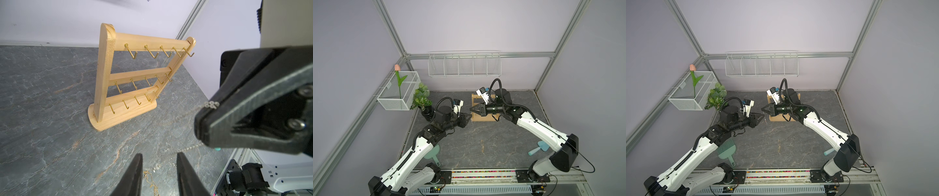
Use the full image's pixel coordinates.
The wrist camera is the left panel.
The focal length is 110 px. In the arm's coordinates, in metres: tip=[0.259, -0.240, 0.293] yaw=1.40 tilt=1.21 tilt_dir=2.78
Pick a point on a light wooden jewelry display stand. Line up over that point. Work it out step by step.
Light wooden jewelry display stand: at (104, 71)
Where the gripper would land: (157, 158)
Offset right in the picture ≈ -0.076 m
Offset up in the picture ≈ 0.131 m
Picture right, in the arm's axes = (cos(yaw), sin(yaw)) = (cos(1.40), sin(1.40)) = (0.170, 0.985)
Picture up, in the arm's axes = (-sin(yaw), cos(yaw)) = (-0.985, 0.170)
Move = offset right × picture right + offset up × picture up = -0.076 × (0.170, 0.985) + 0.131 × (-0.985, 0.170) = (-0.142, -0.053) m
Goal = tip + move = (0.259, -0.240) + (-0.142, -0.053) = (0.117, -0.293) m
Distance to move = √((-0.142)² + (-0.053)²) = 0.152 m
Lined up already (within 0.02 m)? 0.152 ≥ 0.02, so no
